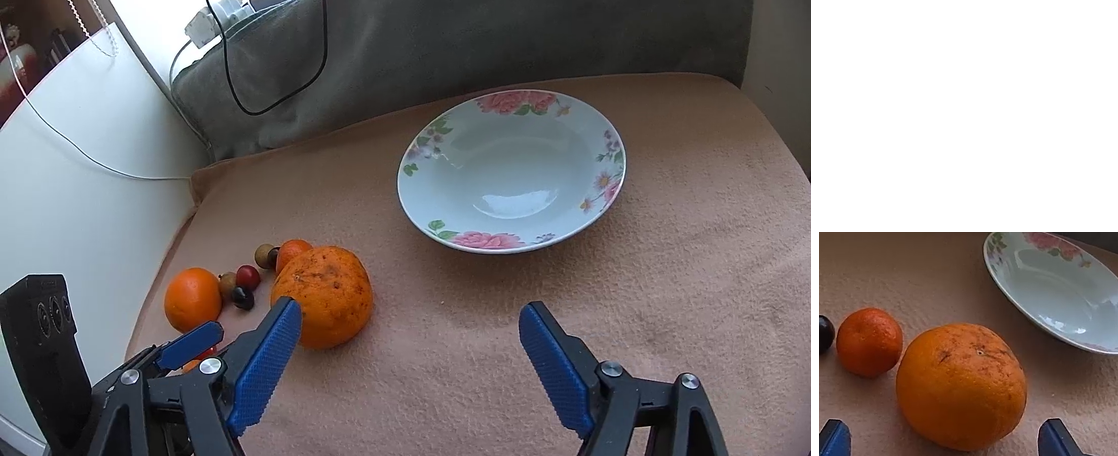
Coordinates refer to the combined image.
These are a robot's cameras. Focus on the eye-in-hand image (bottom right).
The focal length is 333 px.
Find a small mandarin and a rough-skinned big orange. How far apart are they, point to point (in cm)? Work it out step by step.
Small mandarin: at (869, 341), depth ≈ 18.0 cm
Rough-skinned big orange: at (961, 386), depth ≈ 14.9 cm
Gap across the image ≈ 5.3 cm
Depth gap = 18.0 − 14.9 = 3.1 cm
Distance = √(gap across the image² + depth gap²) = √(5.3² + 3.1²) = 6.1 cm
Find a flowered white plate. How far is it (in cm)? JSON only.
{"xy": [1064, 290], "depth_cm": 33.2}
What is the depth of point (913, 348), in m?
0.168
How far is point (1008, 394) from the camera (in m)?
0.157
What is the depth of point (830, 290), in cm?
23.7
